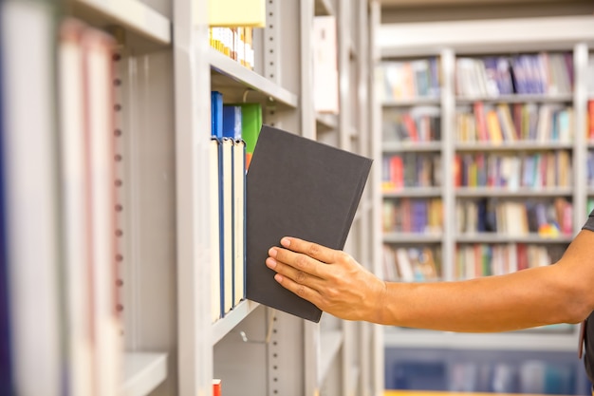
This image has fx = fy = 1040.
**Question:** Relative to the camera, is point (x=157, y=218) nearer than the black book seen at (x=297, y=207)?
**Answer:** Yes

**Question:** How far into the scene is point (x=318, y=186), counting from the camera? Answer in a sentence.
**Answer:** From the viewpoint of this photo, point (x=318, y=186) is 141.9 cm away.

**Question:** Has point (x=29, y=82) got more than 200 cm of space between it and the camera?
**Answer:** No

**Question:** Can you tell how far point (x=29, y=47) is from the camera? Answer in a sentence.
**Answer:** Point (x=29, y=47) is at a depth of 86.4 cm.

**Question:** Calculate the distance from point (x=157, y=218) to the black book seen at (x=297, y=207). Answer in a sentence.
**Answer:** The distance from point (x=157, y=218) to the black book seen at (x=297, y=207) is 30.9 cm.

